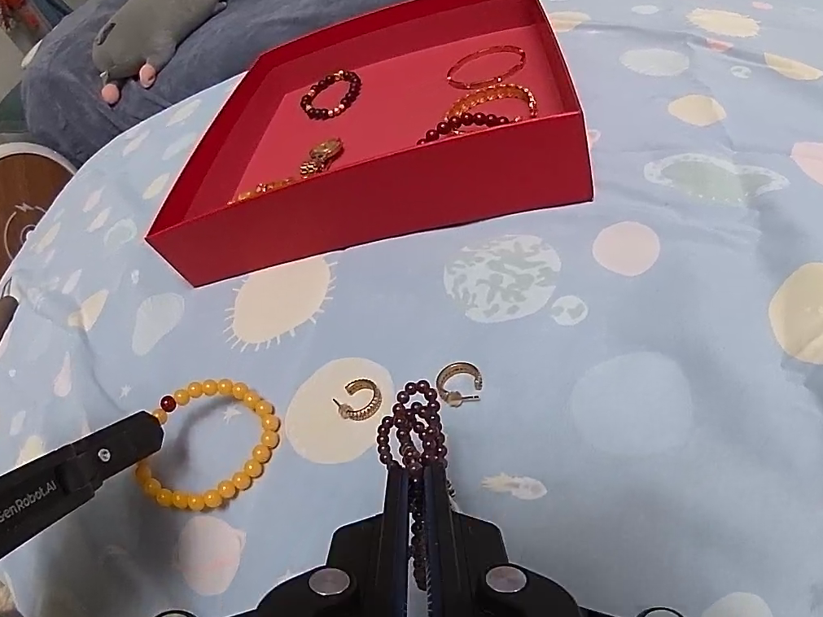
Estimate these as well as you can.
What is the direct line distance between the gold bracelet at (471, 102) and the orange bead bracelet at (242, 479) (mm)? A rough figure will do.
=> 261 mm
